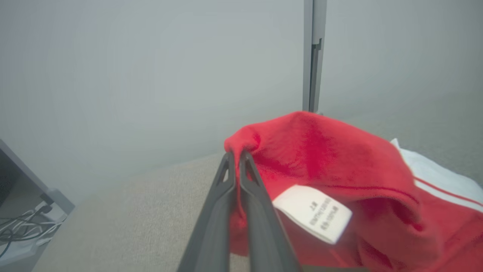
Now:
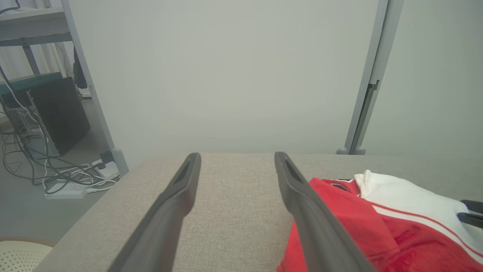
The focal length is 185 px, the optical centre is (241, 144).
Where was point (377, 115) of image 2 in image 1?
[327, 75]
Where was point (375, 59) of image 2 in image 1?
[312, 15]
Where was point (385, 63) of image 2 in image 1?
[323, 17]
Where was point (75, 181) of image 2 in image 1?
[20, 237]
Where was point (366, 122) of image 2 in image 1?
[318, 85]
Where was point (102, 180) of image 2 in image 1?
[53, 225]
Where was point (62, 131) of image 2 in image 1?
out of view
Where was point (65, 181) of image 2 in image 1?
[7, 241]
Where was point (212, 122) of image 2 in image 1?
[154, 128]
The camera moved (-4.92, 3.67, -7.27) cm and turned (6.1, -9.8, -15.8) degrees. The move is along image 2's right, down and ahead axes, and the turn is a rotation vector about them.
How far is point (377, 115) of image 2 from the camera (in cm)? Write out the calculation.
In image 1: (327, 75)
Lens distortion: small
Corrected for the turn = (327, 75) rotated by (-6.1, 9.8, 15.8) degrees = (381, 122)
Parallax in y = 122 - 115 = 7 px, too small to triangulate
Estimated depth: about 68.4 cm
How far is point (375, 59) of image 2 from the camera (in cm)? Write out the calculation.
In image 1: (312, 15)
Lens distortion: small
Corrected for the turn = (312, 15) rotated by (-6.1, 9.8, 15.8) degrees = (377, 60)
Parallax in x = 377 - 375 = 2 px, too small to triangulate
Estimated depth: about 60.8 cm
